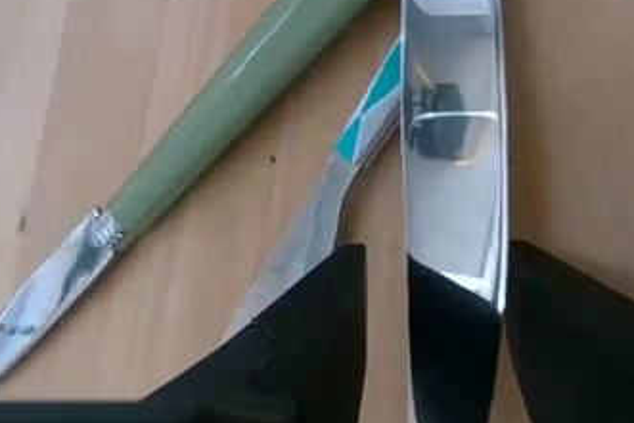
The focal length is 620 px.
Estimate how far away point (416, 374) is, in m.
0.10
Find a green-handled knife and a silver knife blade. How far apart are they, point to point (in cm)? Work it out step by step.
Green-handled knife: at (242, 77), depth ≈ 13.8 cm
Silver knife blade: at (449, 163), depth ≈ 9.7 cm
Offset in the image plane ≈ 4.5 cm
Depth offset = 13.8 - 9.7 = 4.1 cm
Total distance = √(offset in the image plane² + depth offset²) = √(4.5² + 4.1²) = 6.1 cm
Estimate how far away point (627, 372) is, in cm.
6.3
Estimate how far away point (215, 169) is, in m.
0.15
